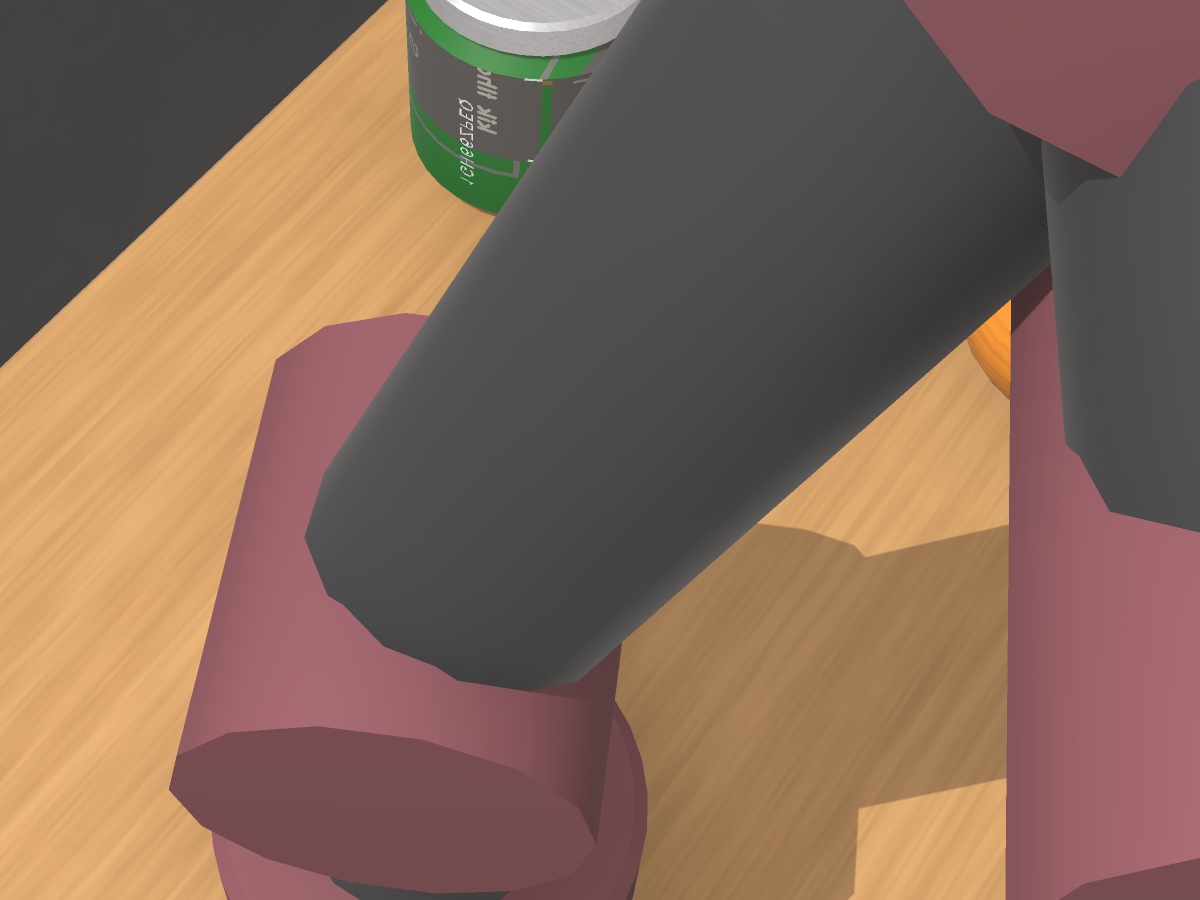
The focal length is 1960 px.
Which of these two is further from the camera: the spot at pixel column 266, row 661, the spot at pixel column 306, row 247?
spot at pixel column 306, row 247
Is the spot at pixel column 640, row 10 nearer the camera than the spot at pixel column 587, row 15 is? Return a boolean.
True
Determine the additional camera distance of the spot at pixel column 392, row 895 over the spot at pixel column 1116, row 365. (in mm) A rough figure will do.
280
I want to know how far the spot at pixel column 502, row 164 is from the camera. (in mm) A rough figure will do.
670
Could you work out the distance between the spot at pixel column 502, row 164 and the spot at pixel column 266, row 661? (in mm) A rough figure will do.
307
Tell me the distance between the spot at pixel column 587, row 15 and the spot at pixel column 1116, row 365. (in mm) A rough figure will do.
412
